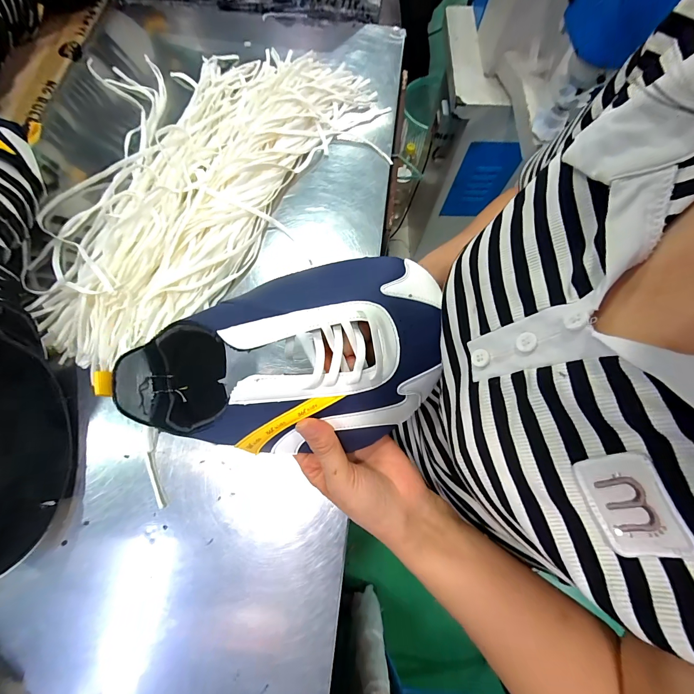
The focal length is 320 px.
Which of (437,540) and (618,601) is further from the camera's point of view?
(437,540)

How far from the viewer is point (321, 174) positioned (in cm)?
44.3

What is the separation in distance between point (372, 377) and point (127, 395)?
0.537ft

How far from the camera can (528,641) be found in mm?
231

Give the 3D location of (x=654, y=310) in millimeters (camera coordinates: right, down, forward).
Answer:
(142, -17, 149)

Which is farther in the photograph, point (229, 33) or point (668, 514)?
point (229, 33)

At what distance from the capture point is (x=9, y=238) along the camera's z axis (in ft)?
1.193

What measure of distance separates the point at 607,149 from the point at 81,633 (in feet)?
1.790

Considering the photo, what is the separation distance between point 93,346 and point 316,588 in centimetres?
34.6

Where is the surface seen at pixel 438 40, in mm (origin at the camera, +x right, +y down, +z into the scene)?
(426, -1423, 1499)

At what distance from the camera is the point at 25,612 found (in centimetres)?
30.6

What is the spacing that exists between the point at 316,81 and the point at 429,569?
0.595 metres

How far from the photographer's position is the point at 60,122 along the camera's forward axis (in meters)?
0.544

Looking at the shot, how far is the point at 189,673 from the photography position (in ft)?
0.938

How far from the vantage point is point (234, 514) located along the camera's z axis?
12.75 inches

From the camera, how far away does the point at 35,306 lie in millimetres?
380

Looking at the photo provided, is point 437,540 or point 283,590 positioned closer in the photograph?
point 437,540

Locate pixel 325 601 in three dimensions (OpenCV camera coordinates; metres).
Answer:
(-0.021, 0.243, 0.309)

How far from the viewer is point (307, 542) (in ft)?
1.038

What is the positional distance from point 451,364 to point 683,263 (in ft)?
0.415

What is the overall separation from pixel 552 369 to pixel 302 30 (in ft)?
2.325

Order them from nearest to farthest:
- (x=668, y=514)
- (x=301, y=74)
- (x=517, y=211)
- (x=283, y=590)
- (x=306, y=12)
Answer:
(x=668, y=514) → (x=517, y=211) → (x=283, y=590) → (x=301, y=74) → (x=306, y=12)

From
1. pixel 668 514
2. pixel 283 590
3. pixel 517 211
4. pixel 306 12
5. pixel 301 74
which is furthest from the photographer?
pixel 306 12
